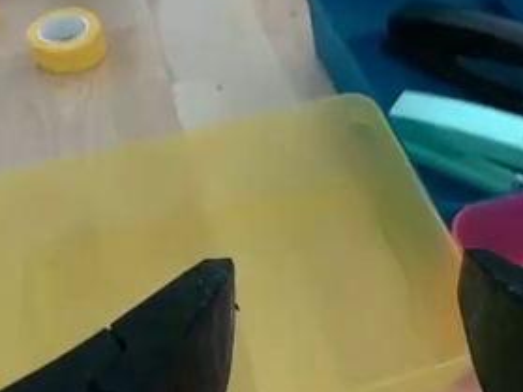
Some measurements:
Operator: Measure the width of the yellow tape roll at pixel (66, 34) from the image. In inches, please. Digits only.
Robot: 2.4
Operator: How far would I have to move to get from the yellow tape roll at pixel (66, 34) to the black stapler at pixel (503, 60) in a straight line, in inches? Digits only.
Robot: 14.0
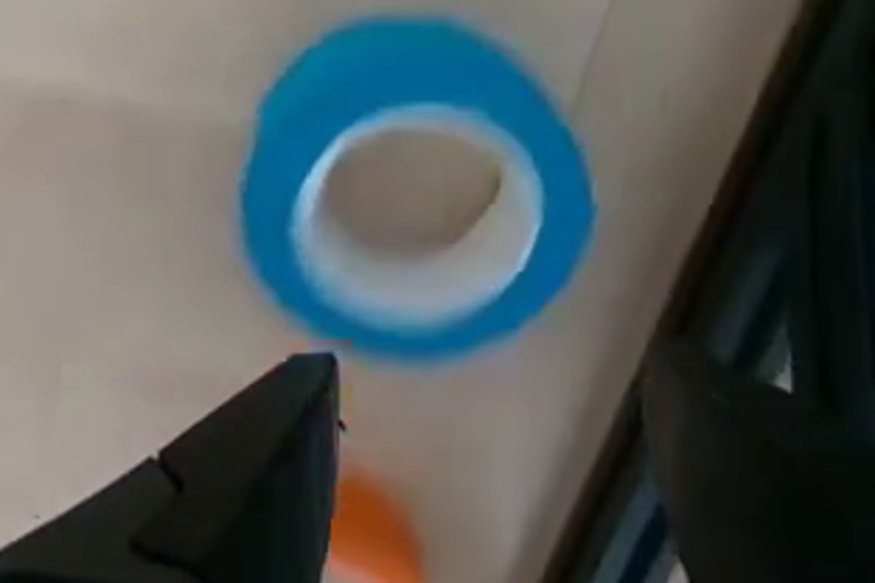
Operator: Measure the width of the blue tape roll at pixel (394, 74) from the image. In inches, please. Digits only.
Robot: 2.6
